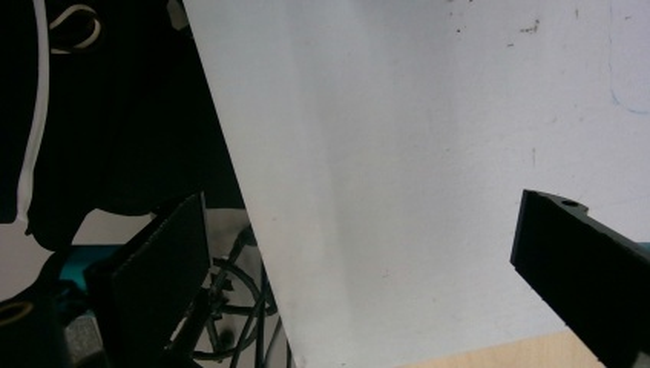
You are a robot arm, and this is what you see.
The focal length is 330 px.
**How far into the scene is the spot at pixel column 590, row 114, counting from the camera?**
In camera coordinates, the spot at pixel column 590, row 114 has a depth of 10.4 in.

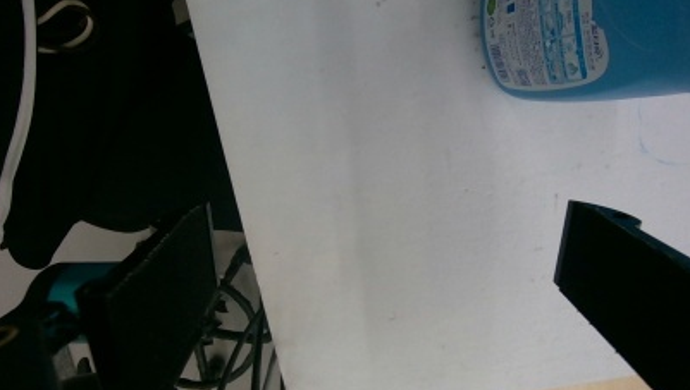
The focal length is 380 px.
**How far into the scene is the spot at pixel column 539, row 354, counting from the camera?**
In camera coordinates, the spot at pixel column 539, row 354 has a depth of 12.7 in.

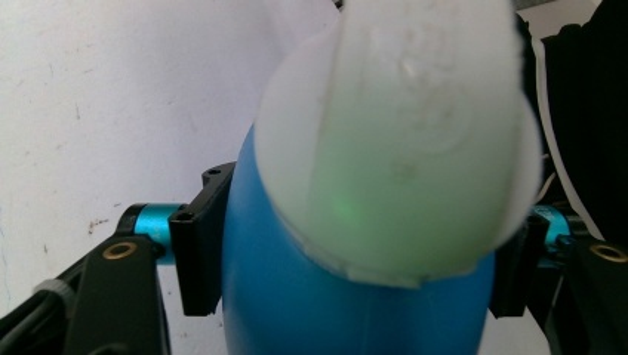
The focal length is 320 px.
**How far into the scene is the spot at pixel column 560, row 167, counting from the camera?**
In camera coordinates, the spot at pixel column 560, row 167 has a depth of 12.3 in.

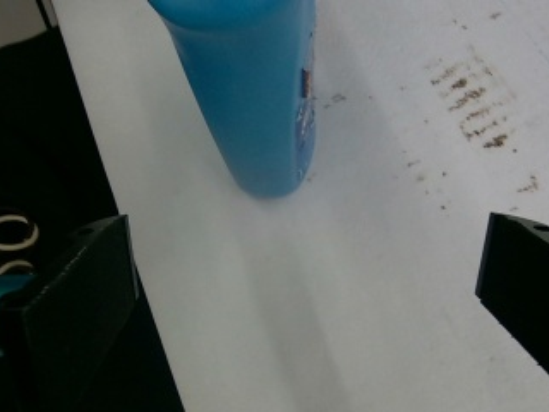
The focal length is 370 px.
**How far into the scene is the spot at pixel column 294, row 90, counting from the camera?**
In camera coordinates, the spot at pixel column 294, row 90 has a depth of 5.1 in.

